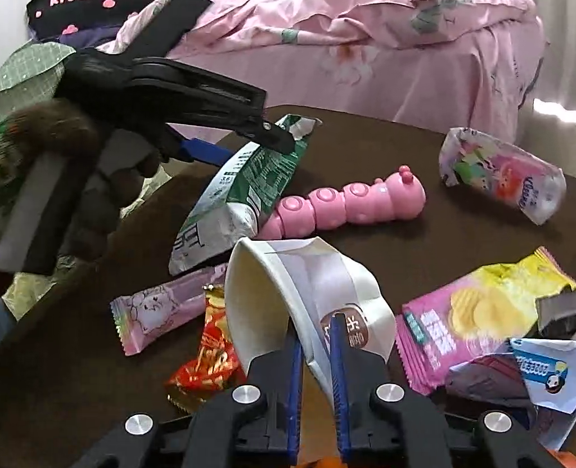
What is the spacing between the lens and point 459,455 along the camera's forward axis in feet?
0.197

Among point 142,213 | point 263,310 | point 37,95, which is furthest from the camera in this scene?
point 37,95

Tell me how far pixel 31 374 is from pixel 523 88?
1087 mm

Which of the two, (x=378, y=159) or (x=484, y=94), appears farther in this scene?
(x=484, y=94)

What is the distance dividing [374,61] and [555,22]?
185.7 cm

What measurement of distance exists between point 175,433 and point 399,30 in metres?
0.469

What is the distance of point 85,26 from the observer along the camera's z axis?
1435 mm

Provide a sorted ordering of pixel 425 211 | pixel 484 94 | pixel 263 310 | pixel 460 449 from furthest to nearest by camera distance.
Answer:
pixel 484 94 > pixel 425 211 > pixel 263 310 > pixel 460 449

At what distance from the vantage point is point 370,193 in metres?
0.247

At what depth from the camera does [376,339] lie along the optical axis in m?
0.127

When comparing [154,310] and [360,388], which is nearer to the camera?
[360,388]

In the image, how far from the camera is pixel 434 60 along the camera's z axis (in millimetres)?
391

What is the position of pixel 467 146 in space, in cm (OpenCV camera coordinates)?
(14.4, -7.2, 25.0)

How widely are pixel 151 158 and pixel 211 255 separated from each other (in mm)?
76

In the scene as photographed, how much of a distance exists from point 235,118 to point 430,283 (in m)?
0.163

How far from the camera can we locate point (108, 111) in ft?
0.562

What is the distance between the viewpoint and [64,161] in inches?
6.51

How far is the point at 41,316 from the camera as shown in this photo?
0.215 m

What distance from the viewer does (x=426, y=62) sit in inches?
15.62

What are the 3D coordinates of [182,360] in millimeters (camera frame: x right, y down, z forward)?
(-62, 72, 185)

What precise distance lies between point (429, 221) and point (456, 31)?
1.010 feet

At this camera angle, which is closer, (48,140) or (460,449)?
(460,449)

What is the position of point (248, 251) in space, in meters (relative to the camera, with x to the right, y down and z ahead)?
(-0.014, 0.006, 0.127)
